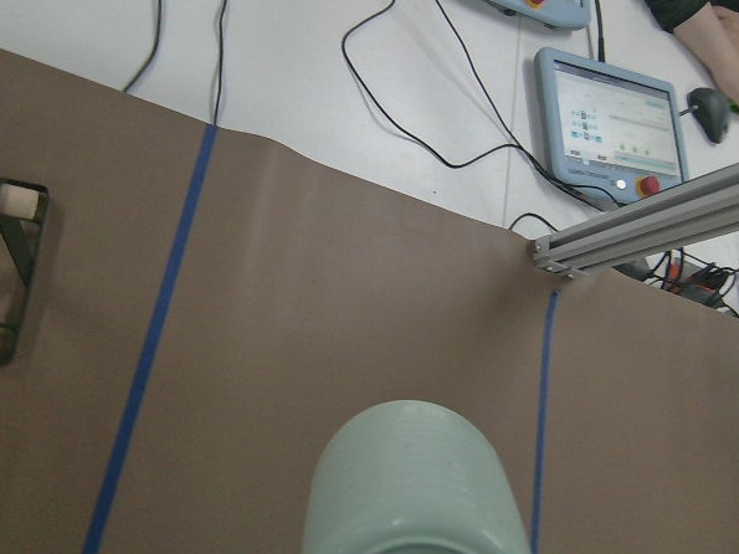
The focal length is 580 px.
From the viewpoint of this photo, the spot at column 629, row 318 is 70.0 centimeters away.
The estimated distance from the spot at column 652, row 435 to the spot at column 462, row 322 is 29.3 centimeters.
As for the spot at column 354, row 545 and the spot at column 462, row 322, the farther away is the spot at column 462, row 322.
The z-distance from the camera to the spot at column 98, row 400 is 42.3 centimeters.
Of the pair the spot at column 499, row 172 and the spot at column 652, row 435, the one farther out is the spot at column 499, row 172.
